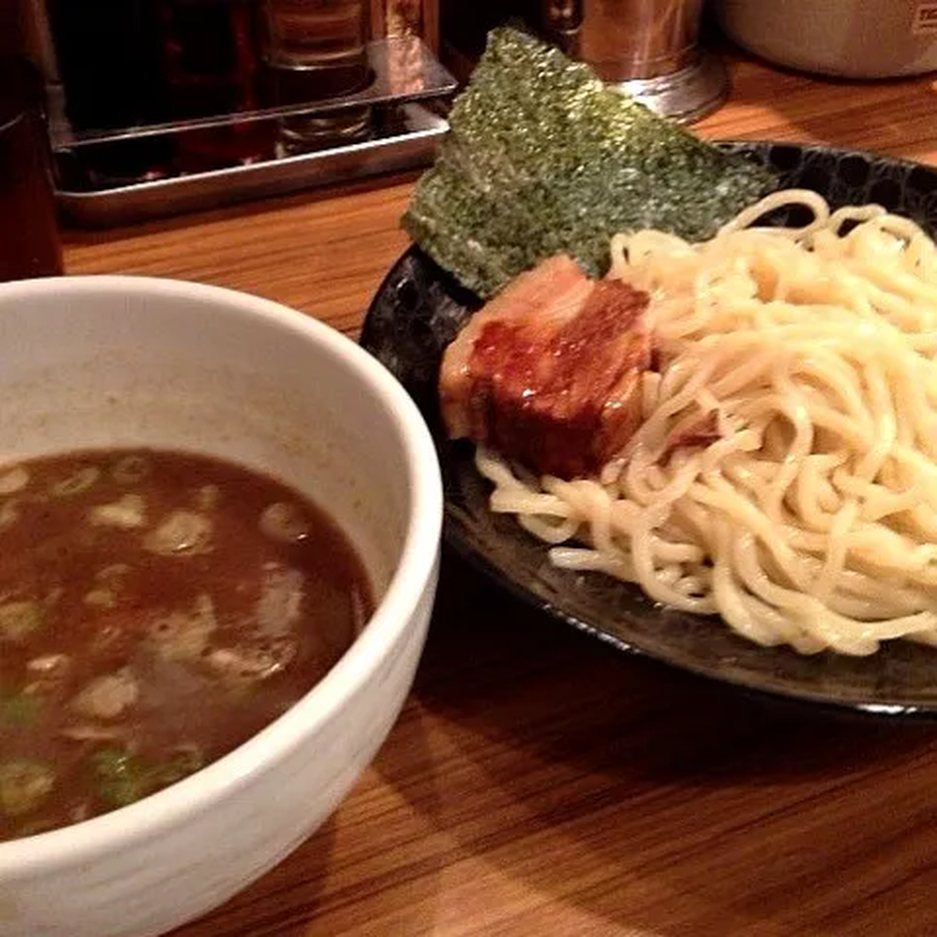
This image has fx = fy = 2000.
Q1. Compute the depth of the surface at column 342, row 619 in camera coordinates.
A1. 0.505 metres

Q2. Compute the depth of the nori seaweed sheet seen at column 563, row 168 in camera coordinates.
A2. 0.720 metres

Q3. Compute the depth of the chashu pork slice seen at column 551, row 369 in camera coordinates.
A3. 0.632 metres

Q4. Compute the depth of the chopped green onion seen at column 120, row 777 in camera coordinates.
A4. 0.473 metres

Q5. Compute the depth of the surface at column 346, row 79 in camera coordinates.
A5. 0.807 metres

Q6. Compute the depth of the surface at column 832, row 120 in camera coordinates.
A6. 0.869 metres

